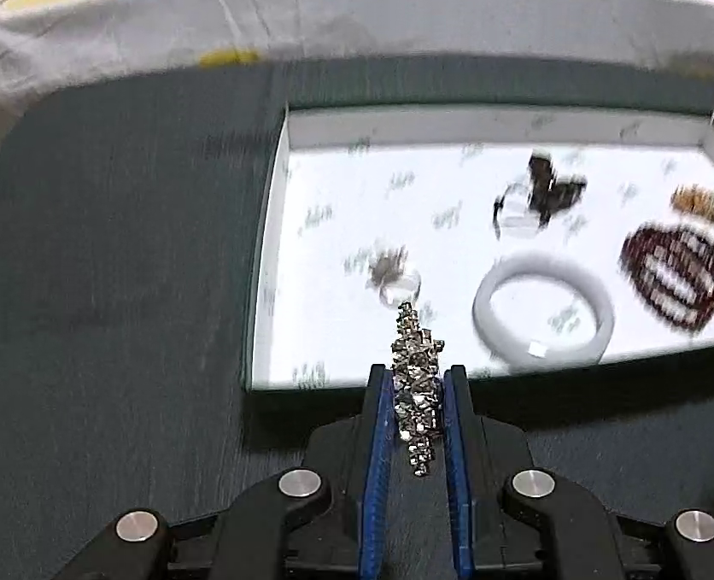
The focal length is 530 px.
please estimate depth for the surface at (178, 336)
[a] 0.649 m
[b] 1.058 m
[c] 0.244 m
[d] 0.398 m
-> c
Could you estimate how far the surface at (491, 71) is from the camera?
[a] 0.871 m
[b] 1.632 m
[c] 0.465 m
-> c
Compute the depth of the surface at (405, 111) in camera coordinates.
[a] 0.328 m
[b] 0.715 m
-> a
